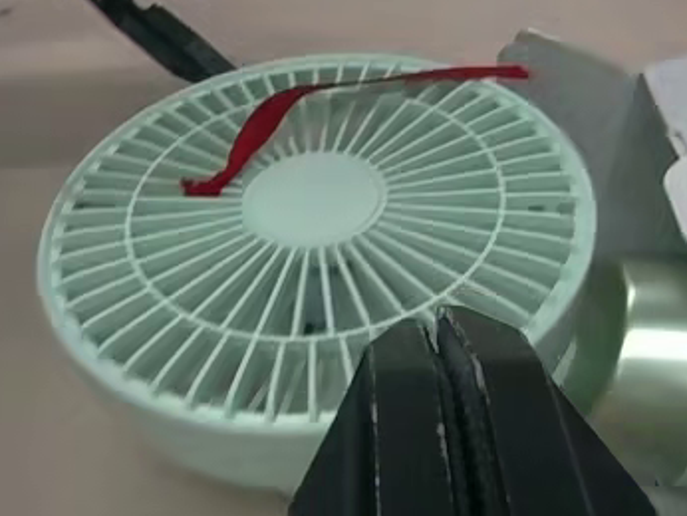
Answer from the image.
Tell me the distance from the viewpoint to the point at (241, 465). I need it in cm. Approximately 15.7 centimeters
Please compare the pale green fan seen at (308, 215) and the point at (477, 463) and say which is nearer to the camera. The point at (477, 463)
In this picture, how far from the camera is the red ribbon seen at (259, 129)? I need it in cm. Approximately 21.5 centimeters
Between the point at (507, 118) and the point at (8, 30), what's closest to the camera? The point at (507, 118)
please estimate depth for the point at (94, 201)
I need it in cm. Approximately 20.2 centimeters
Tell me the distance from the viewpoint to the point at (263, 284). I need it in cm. Approximately 16.8 centimeters
